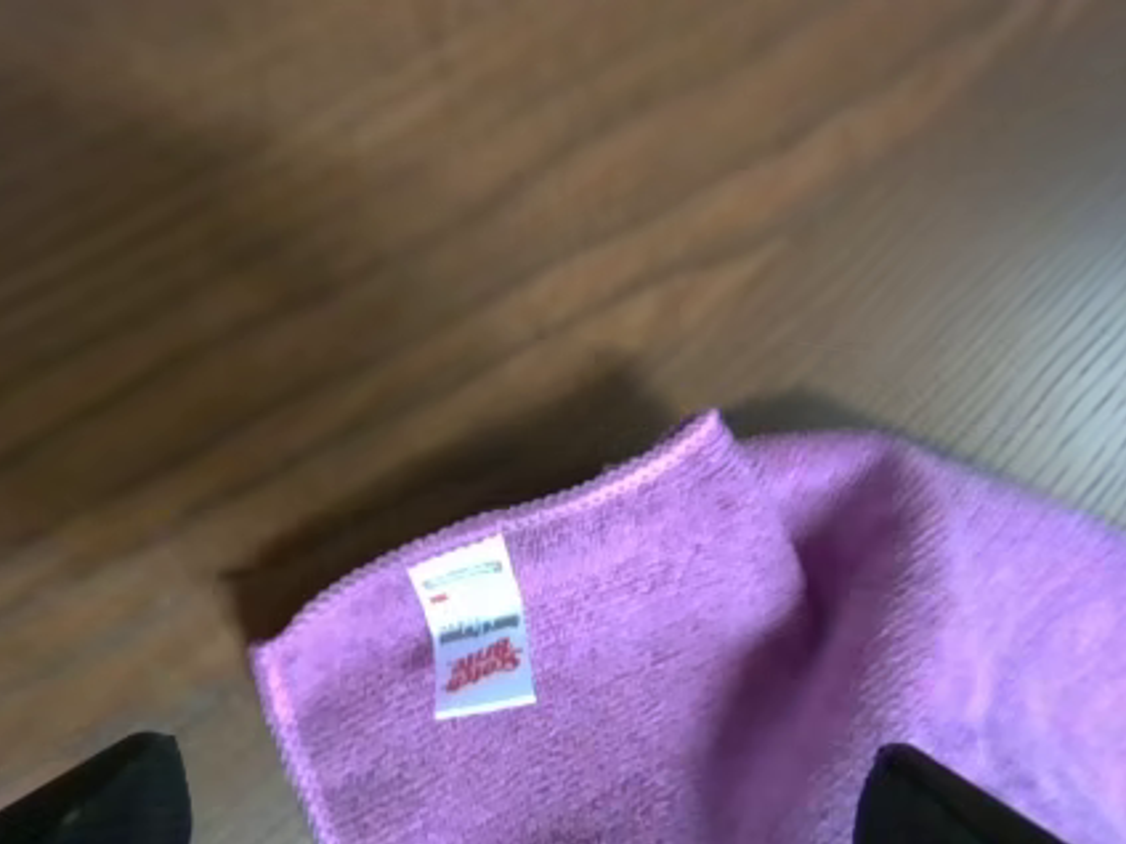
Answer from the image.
the small white tag max extent (mm): 34
the small white tag depth value (mm): 173
viewer distance to the purple cloth (mm): 203
measured distance the small white tag at 466,582 to the purple cloth at 813,598 (mm): 86
